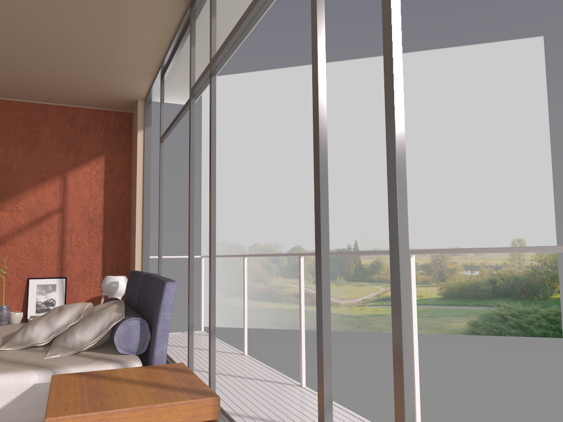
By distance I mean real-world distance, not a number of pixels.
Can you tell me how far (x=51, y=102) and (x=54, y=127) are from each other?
0.33 meters

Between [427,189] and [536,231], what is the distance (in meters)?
4.69

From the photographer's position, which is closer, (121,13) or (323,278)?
(323,278)

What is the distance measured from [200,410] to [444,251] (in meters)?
1.32

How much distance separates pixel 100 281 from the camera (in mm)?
6624

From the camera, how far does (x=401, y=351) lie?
142 centimetres

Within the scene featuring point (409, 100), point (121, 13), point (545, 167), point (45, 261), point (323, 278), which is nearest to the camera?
point (323, 278)

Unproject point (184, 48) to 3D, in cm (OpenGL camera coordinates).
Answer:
(-98, 164, -492)

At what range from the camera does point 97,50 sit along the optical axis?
4943 mm

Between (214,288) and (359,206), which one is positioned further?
(359,206)

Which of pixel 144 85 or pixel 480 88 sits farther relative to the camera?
pixel 480 88

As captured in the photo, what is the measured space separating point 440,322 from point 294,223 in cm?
784

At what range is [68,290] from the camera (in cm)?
646

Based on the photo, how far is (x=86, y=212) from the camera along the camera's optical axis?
663 cm

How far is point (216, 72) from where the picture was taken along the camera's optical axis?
3.49 m

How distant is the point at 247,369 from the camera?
4278mm

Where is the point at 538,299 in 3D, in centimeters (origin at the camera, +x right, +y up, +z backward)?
(1057, -365, -2005)

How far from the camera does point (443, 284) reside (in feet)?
69.4

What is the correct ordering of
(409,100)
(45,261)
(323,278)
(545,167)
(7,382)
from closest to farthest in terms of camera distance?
1. (323,278)
2. (7,382)
3. (45,261)
4. (545,167)
5. (409,100)

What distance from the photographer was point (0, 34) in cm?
456

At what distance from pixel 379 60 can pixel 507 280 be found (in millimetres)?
11329

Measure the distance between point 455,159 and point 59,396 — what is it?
71.0 feet

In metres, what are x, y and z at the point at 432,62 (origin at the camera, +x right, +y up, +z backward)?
(6.86, 6.74, -22.09)
